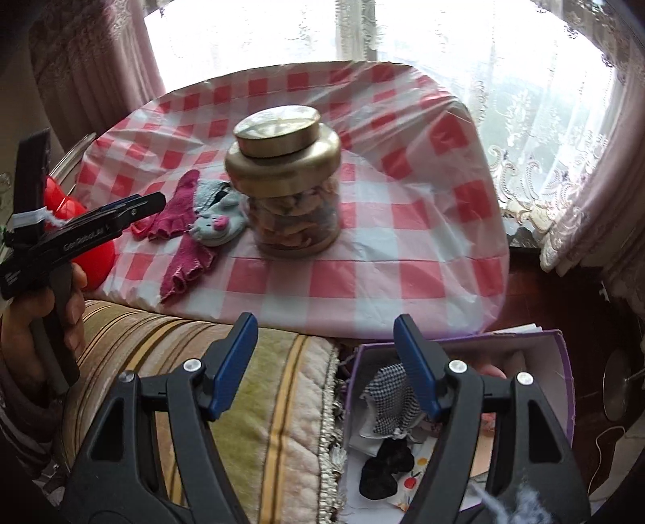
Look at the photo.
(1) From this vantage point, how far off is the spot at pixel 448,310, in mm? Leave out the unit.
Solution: 270
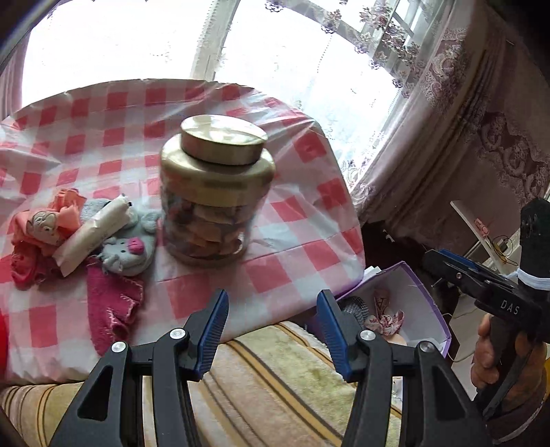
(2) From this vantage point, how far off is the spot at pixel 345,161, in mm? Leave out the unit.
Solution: 1181
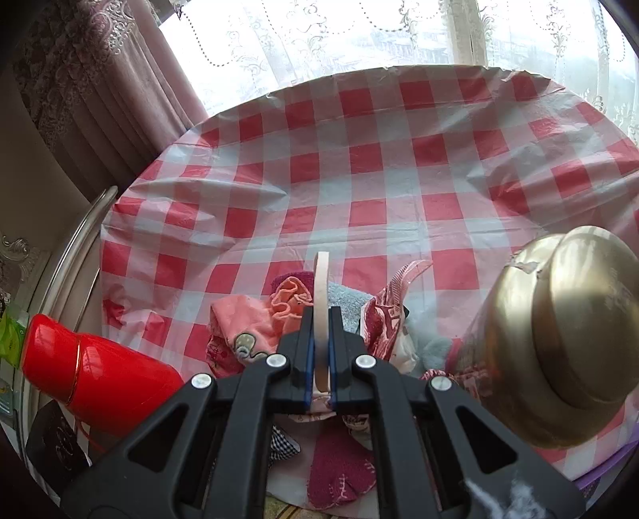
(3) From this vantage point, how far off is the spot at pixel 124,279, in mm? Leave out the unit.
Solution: 320
